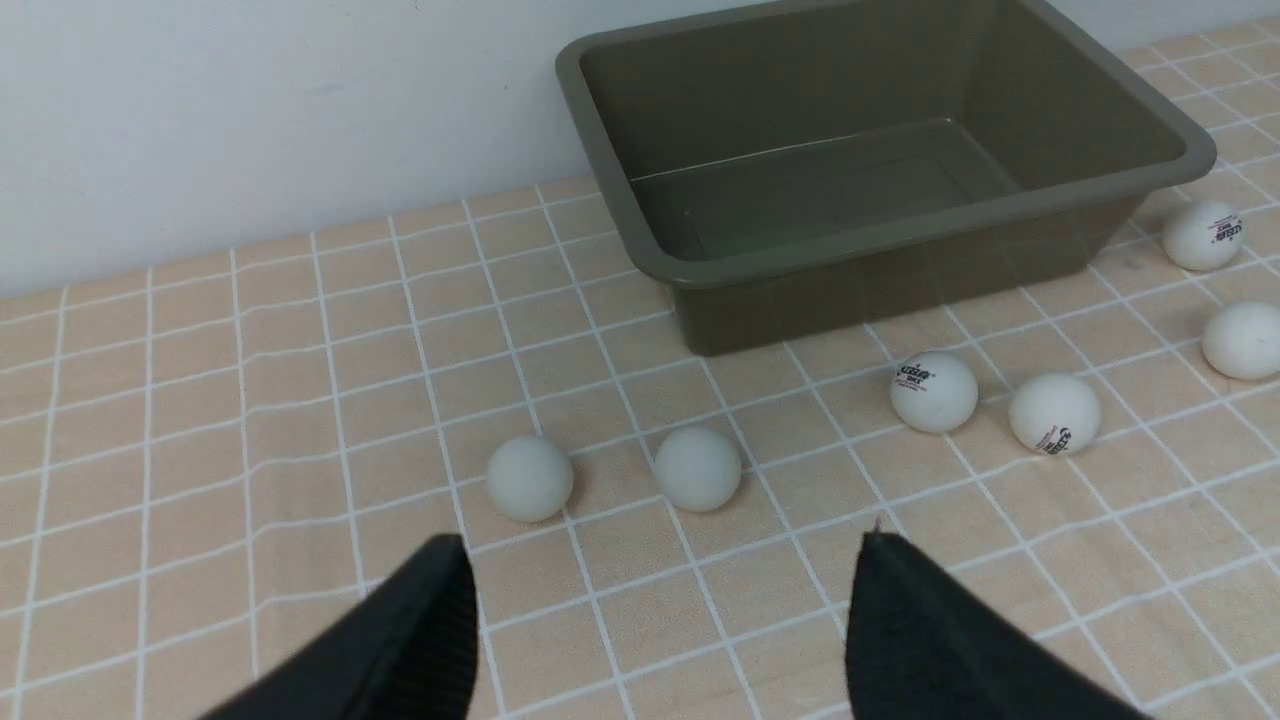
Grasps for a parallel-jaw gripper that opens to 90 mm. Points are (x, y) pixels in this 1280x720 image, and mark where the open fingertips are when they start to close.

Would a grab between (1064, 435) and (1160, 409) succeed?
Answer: No

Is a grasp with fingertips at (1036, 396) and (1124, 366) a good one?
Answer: No

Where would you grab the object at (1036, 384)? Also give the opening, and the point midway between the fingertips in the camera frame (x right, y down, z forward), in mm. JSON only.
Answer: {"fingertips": [[1013, 387], [1090, 475]], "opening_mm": 58, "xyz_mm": [195, 28, 436]}

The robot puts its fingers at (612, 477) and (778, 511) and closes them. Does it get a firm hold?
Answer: Yes

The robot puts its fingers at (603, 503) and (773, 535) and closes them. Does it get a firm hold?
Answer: No

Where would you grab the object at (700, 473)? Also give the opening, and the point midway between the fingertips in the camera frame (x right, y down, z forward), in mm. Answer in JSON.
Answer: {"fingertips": [[629, 454], [769, 516]], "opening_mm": 73, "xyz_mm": [25, 52, 418]}

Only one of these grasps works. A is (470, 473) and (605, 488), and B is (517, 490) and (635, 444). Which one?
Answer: A

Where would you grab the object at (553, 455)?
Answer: [[462, 499], [597, 465]]

